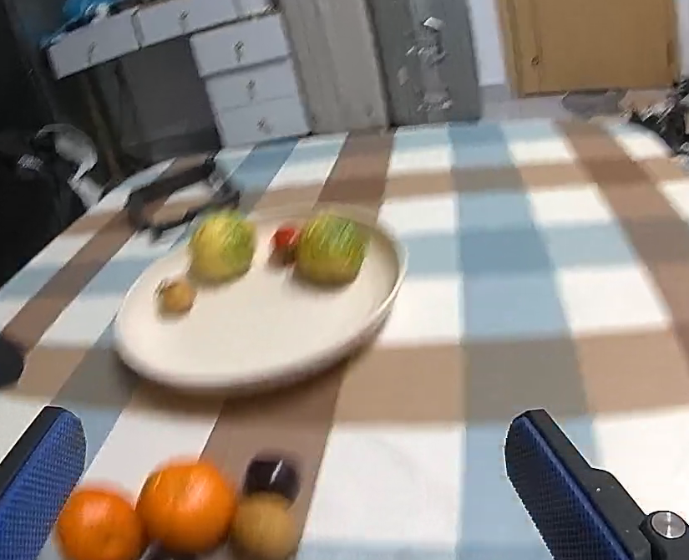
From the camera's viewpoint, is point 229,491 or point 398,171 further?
point 398,171

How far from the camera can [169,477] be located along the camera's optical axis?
0.202 m

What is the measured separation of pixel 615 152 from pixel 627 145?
0.031 m

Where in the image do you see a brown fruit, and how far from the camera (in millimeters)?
(264,526), 192 millimeters

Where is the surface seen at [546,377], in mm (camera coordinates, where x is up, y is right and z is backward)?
(-53, 111, -263)

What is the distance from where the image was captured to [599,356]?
0.266 meters

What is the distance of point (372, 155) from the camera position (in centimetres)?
59.9

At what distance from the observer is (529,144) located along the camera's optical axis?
1.804 ft

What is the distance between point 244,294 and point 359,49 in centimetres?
186.1

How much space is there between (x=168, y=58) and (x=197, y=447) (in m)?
2.443

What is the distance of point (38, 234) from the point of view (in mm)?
846

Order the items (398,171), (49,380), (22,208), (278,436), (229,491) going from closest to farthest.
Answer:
1. (229,491)
2. (278,436)
3. (49,380)
4. (398,171)
5. (22,208)

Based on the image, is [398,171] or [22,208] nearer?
[398,171]

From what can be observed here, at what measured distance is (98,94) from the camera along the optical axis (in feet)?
7.097

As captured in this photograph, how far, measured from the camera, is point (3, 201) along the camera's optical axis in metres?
0.798

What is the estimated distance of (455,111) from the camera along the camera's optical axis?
2116 mm

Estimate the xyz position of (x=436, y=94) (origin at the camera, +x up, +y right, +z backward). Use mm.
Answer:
(786, 402, -2068)

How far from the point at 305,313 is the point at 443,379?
11.3 cm
